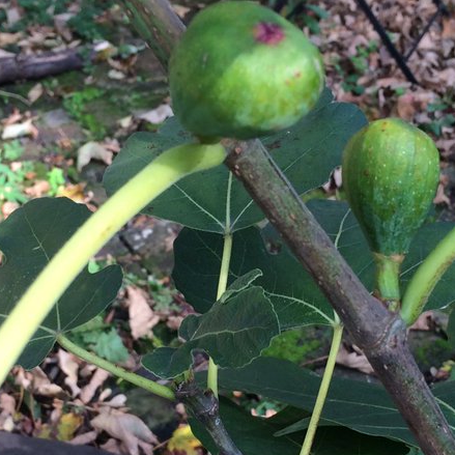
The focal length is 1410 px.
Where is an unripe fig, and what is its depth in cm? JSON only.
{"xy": [390, 191], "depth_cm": 39.7}
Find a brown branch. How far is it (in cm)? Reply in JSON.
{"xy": [394, 376], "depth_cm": 39.3}
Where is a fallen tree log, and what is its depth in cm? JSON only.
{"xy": [5, 73], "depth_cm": 226.0}
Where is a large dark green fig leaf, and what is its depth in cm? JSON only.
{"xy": [296, 278], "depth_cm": 58.8}
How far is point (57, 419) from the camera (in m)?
1.449
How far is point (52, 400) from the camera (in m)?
1.486
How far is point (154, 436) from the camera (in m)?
1.411
